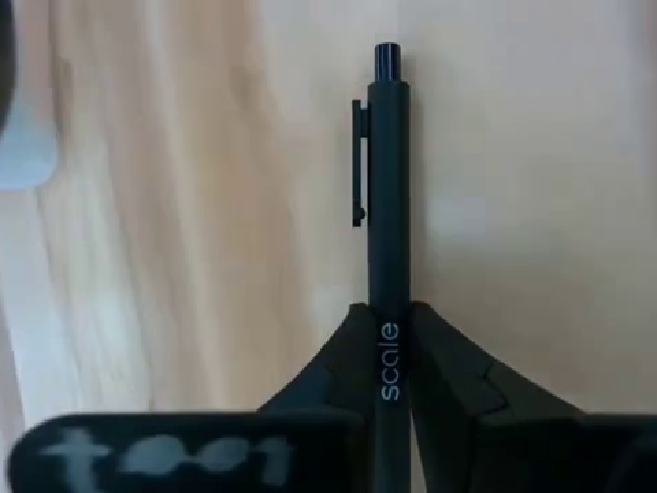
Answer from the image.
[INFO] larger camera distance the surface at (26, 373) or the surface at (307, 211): surface at (26, 373)
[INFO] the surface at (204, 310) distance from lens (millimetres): 143
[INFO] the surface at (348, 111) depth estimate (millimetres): 111
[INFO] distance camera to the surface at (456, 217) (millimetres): 100
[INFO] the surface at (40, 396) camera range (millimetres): 200
